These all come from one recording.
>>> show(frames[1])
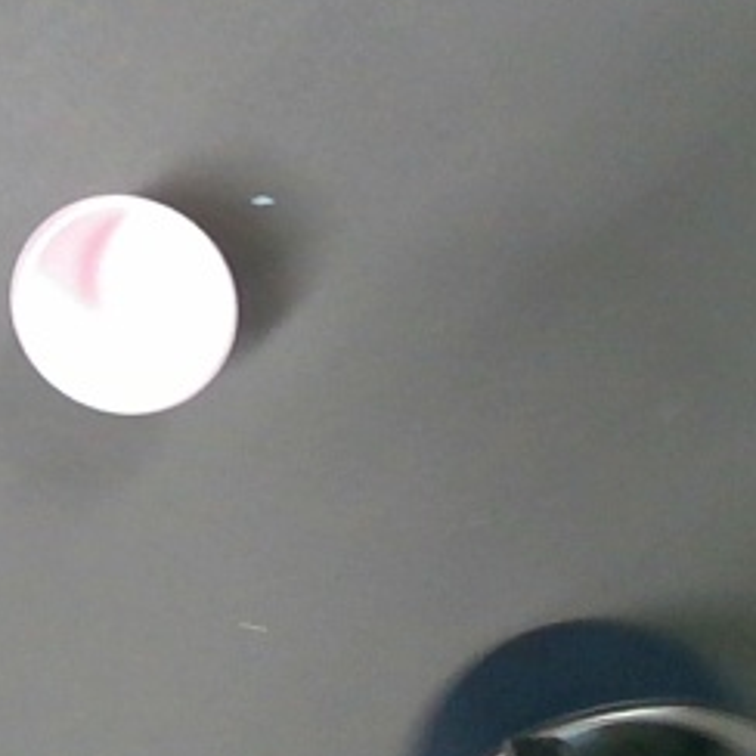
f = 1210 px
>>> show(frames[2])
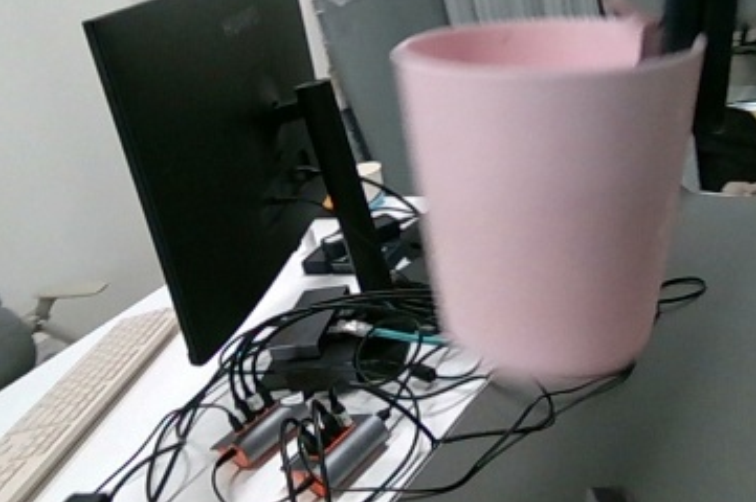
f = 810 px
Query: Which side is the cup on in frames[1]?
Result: left
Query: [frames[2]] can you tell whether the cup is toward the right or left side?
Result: right
